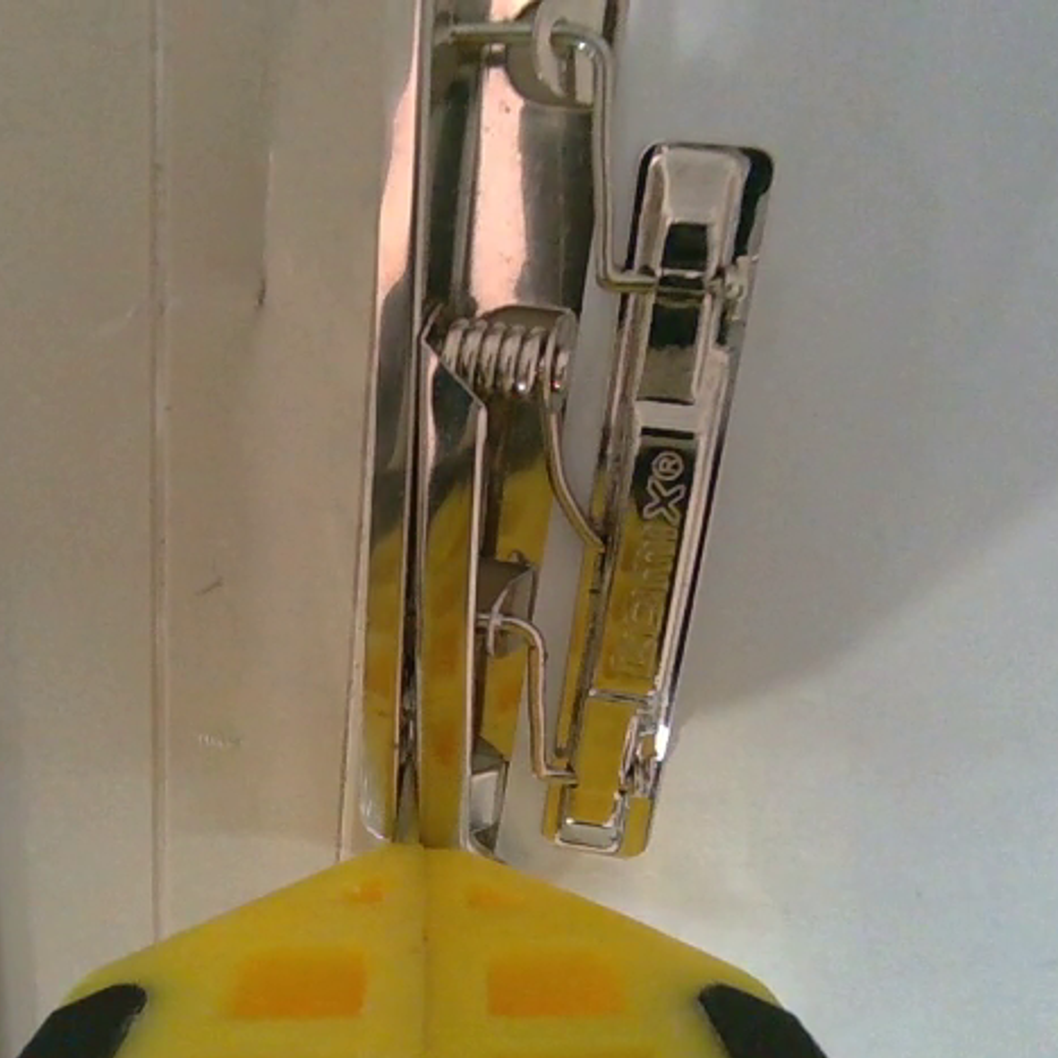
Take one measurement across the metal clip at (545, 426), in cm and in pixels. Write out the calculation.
Actual size ≈ 3.2 cm
Edges: (377, 398), (717, 455)
Apparent size = √((717 - 377)² + (455 - 398)²) = 345 px
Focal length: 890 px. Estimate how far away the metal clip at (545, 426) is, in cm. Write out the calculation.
Distance from the camera = focal length · actual size / apparent size = 890 · 3.2 / 345 = 8.3 cm
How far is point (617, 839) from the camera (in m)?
0.096
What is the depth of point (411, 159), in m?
0.078
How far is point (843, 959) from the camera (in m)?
0.101
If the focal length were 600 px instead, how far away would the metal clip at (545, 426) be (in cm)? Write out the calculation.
Distance from the camera = focal length · actual size / apparent size = 600 · 3.2 / 345 = 5.6 cm
